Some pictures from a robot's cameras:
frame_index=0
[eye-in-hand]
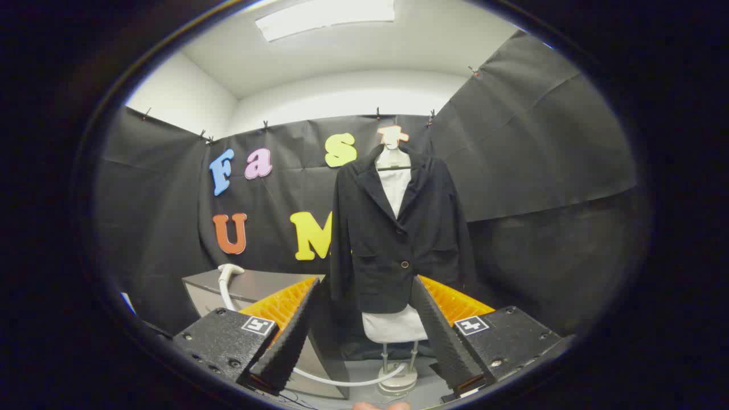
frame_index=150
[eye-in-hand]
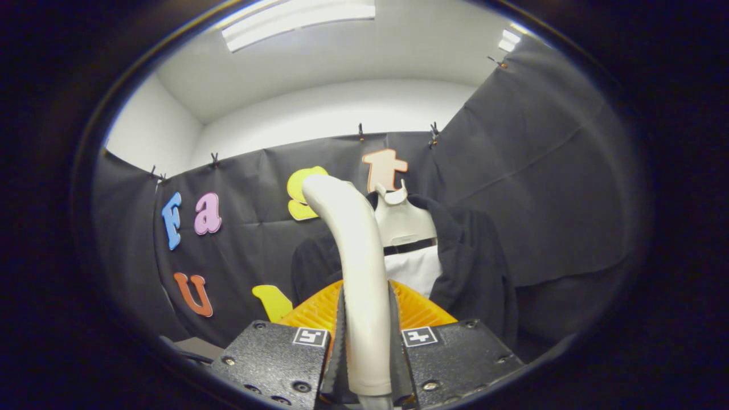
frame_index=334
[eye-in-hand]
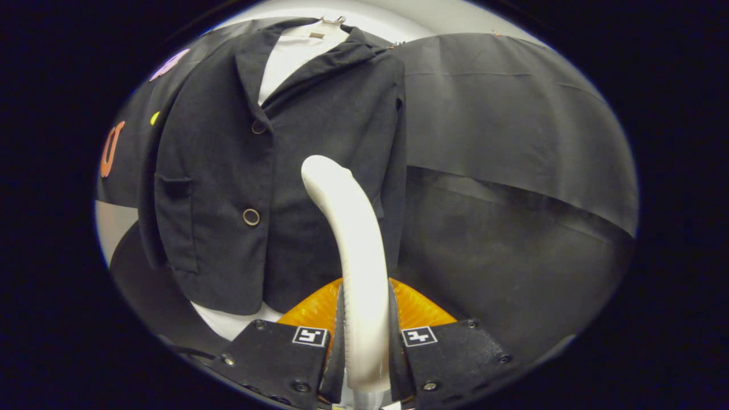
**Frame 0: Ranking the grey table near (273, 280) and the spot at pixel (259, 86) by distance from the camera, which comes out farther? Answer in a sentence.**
Seen from the camera, of the grey table near (273, 280) and the spot at pixel (259, 86) the further one is the spot at pixel (259, 86).

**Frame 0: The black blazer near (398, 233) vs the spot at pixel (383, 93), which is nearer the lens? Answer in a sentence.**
Comparing the black blazer near (398, 233) with the spot at pixel (383, 93), the nearer to the camera is the black blazer near (398, 233).

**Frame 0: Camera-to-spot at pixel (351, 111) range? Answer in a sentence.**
Along the camera's viewing axis, the spot at pixel (351, 111) is 1.202 meters out.

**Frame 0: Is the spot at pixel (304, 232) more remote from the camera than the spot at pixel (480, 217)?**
Yes.

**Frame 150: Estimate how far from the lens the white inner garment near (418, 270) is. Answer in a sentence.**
Measured from the camera, the white inner garment near (418, 270) is 0.250 meters away.

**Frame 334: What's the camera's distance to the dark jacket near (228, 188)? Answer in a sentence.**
The camera depth at the dark jacket near (228, 188) is 0.159 meters.

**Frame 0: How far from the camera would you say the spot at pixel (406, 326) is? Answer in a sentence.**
The distance from the camera to the spot at pixel (406, 326) is 0.452 meters.

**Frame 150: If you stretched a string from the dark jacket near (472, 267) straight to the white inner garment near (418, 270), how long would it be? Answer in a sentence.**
A string stretched from the dark jacket near (472, 267) to the white inner garment near (418, 270) would measure 0.086 meters.

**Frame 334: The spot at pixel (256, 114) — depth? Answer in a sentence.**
The camera sees the spot at pixel (256, 114) at a depth of 0.144 meters.

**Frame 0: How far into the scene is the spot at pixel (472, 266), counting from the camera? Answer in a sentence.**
The estimated depth of the spot at pixel (472, 266) from the camera is 0.535 meters.

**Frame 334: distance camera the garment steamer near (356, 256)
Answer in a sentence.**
From the lens, the garment steamer near (356, 256) is about 0.114 meters away.

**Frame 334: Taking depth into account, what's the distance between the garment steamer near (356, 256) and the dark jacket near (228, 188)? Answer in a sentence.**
The actual distance between the garment steamer near (356, 256) and the dark jacket near (228, 188) is close to 0.168 meters.

